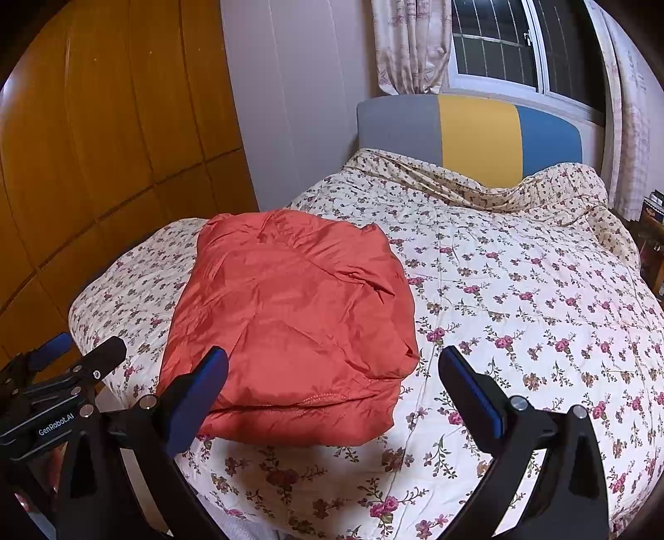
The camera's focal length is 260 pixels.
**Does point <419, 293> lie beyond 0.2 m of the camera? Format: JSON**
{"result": true}

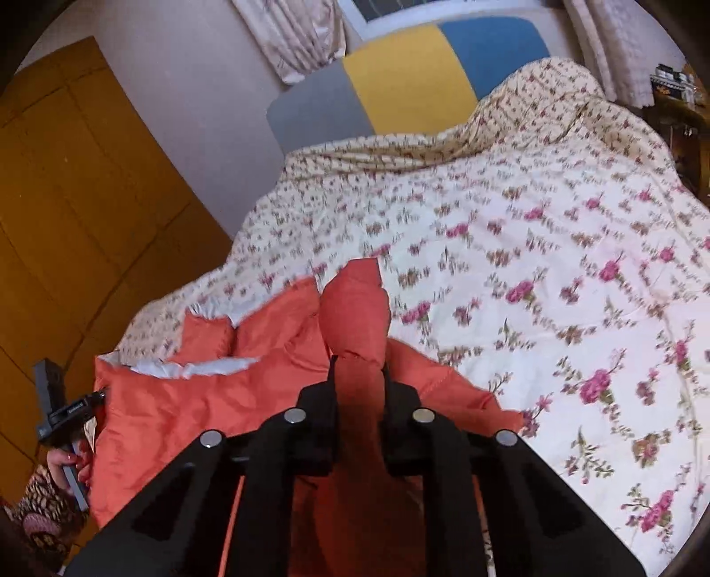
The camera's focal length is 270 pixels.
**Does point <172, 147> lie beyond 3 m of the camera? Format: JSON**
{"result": false}

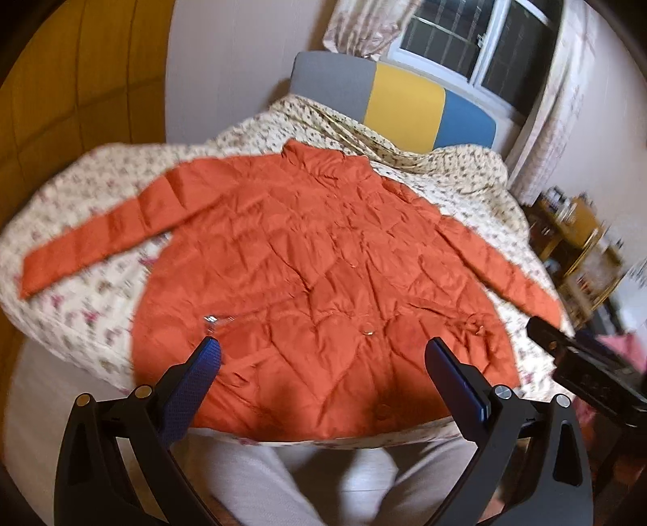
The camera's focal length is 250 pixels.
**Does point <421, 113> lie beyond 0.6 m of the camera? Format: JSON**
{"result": true}

